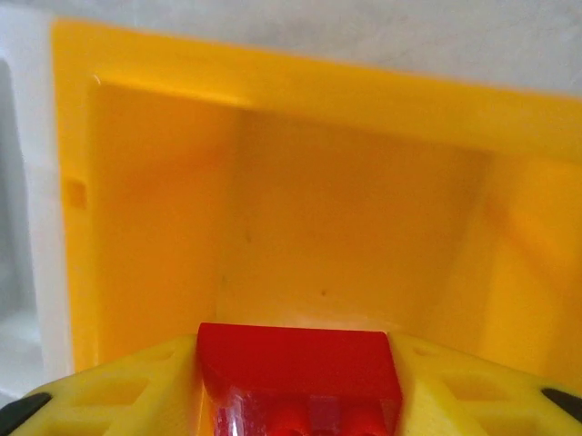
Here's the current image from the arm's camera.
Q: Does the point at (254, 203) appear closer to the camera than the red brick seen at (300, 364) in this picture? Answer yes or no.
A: No.
